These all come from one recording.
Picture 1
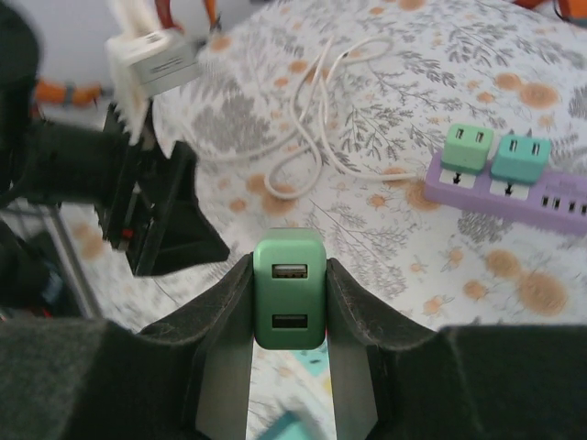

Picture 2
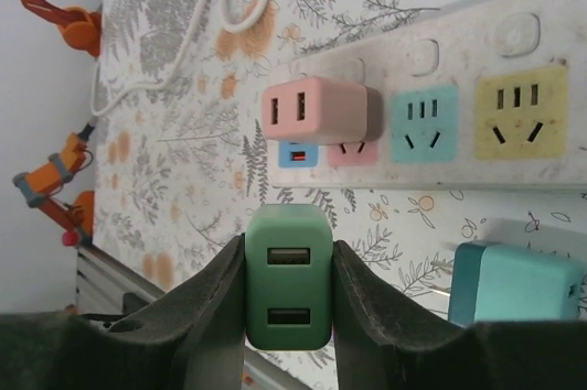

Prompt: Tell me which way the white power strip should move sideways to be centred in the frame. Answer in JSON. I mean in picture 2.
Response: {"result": "left"}

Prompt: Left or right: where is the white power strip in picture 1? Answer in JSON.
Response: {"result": "left"}

